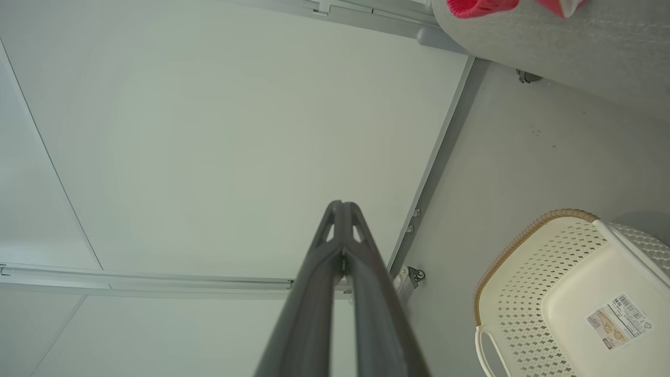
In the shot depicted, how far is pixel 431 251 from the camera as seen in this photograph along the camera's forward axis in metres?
0.920

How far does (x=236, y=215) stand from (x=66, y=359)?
2.081ft

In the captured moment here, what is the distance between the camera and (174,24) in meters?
0.593

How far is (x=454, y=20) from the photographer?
0.338 metres

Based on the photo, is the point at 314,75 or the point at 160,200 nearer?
the point at 314,75

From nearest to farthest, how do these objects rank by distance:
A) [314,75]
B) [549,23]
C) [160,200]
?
[549,23] < [314,75] < [160,200]

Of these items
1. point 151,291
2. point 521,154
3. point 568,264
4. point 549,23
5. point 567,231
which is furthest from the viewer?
point 151,291

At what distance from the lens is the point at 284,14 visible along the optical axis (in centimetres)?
60.2

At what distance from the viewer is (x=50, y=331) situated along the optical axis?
2.485 feet

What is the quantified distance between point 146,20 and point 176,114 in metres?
0.226

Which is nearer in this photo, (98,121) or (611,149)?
(611,149)

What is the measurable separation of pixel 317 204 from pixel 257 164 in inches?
9.80

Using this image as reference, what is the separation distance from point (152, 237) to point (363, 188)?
2.575 ft

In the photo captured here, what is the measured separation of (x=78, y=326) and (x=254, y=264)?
581 mm

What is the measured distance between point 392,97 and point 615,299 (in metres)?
0.617

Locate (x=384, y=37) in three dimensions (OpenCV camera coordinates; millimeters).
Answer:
(128, -382, 643)

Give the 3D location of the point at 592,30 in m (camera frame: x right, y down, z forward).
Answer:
(0.175, -0.107, 0.162)

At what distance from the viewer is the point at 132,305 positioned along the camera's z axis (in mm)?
870

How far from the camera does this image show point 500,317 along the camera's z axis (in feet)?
1.547

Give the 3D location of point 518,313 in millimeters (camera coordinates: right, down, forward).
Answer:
(349, 236, 473)

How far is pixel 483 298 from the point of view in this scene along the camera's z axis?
0.476m

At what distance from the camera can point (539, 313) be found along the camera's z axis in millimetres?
473
